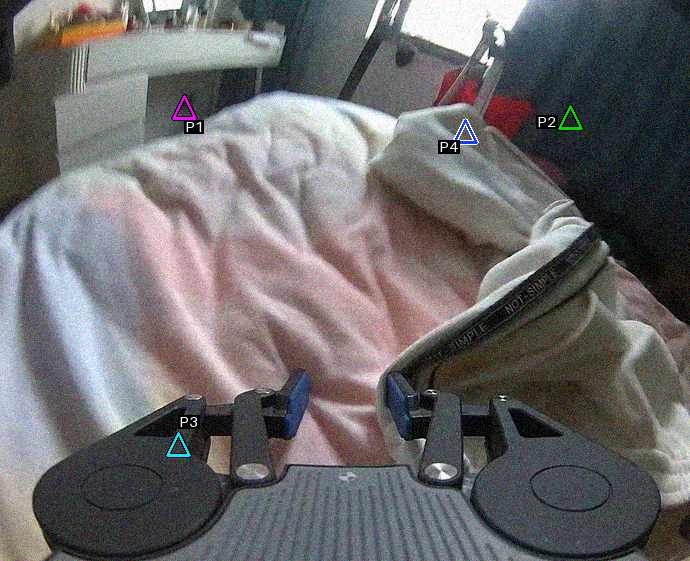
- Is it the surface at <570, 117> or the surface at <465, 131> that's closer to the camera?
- I'd say the surface at <465, 131>.
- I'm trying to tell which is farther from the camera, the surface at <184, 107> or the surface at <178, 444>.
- The surface at <184, 107> sits farther back.
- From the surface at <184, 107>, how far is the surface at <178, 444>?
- 181 cm
